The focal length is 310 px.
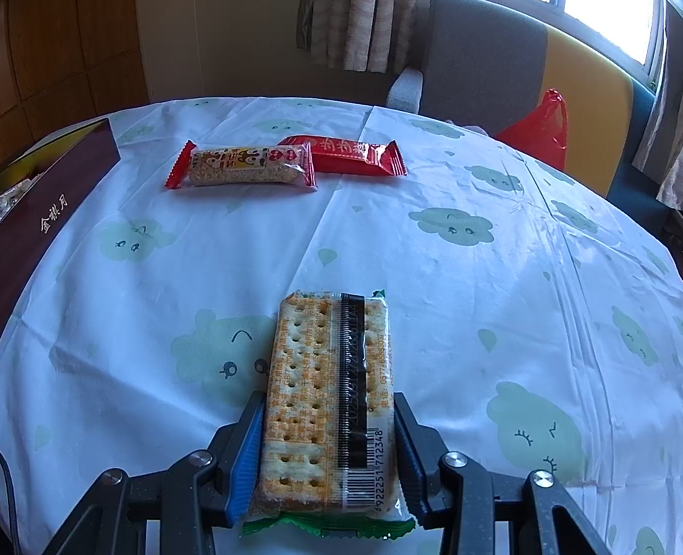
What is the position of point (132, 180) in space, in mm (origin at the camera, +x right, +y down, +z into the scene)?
(-196, -100, 234)

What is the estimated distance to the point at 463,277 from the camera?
0.179m

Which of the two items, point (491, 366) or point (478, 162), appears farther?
point (478, 162)

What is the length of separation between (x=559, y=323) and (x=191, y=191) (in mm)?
286

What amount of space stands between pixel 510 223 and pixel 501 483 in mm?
220

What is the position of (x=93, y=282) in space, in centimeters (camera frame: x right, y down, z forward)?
(-15.6, -0.2, 14.8)

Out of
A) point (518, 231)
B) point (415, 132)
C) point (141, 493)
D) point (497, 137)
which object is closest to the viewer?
point (141, 493)

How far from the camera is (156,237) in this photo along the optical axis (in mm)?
181

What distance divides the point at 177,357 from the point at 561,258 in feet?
0.919

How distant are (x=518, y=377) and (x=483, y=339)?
28mm

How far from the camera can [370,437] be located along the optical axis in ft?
0.303

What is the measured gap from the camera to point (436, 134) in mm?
343

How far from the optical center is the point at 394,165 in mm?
253

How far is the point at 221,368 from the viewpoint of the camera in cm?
12.4

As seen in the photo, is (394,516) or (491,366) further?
(491,366)

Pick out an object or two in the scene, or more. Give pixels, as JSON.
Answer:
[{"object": "dark braided cable", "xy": [10, 490]}]

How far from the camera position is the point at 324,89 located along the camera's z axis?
1.167 metres

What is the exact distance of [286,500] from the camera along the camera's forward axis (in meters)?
0.076
